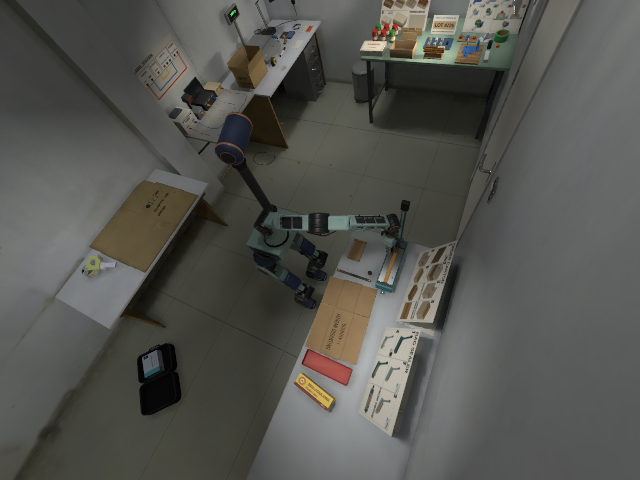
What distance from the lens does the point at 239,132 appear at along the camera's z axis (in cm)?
115.3

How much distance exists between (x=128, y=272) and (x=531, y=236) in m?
2.332

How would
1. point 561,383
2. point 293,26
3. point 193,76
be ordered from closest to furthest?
point 561,383, point 193,76, point 293,26

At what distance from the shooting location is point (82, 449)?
7.449 feet

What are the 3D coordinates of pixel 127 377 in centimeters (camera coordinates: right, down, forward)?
(-163.8, 117.0, 246.4)

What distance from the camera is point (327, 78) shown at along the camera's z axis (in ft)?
12.098

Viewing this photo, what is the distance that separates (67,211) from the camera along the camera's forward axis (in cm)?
205.0

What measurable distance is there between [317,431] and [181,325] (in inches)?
68.10

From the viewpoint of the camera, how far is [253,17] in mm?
3091

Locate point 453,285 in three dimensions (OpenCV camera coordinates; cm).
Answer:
(71.6, 24.4, 155.2)

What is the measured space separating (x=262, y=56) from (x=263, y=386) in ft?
9.464

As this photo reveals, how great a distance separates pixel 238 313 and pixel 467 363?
2093 millimetres

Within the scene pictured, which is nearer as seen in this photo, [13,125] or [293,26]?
[13,125]

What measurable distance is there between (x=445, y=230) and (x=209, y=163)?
8.098ft

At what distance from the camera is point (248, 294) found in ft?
8.512

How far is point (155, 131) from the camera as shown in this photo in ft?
7.598

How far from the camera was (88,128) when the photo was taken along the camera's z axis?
202.2 cm

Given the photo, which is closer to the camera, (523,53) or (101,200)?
(523,53)

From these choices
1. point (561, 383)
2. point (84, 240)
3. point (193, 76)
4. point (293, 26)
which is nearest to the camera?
point (561, 383)

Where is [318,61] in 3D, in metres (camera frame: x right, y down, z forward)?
(-0.018, -2.083, 3.379)

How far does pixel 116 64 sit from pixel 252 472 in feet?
8.395

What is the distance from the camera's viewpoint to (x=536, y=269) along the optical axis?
0.517 m
